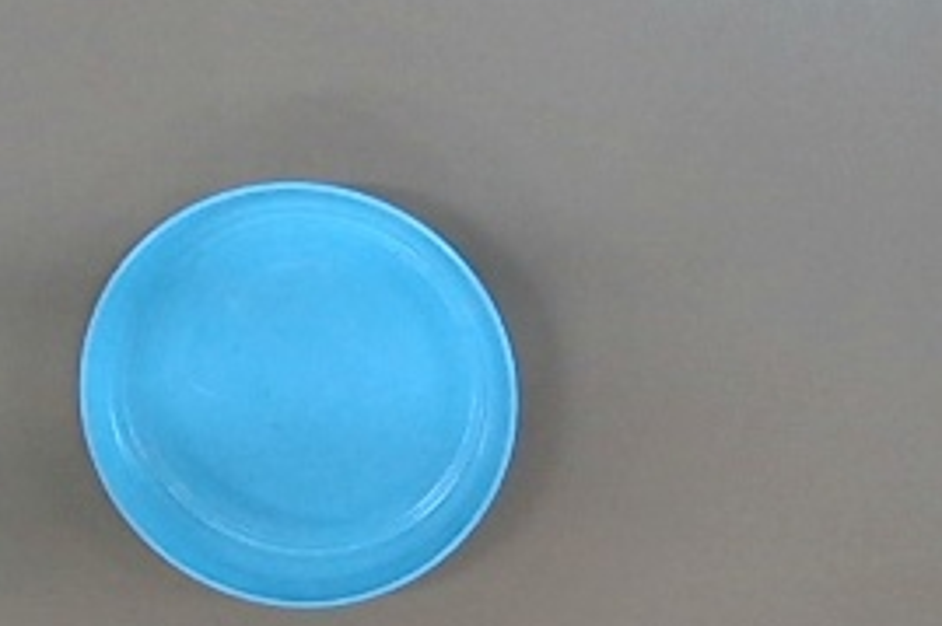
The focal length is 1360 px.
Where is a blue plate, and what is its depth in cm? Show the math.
Pixel: (295, 354)
Opposite edges: (82, 395), (516, 395)
Apparent size = 516 - 82 = 434 px
Real size ≈ 19.7 cm
Depth = focal length · real size / apparent size = 1360 · 19.7 / 434 = 61.7 cm
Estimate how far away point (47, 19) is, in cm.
61.3
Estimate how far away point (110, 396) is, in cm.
62.2
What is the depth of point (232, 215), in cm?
60.9
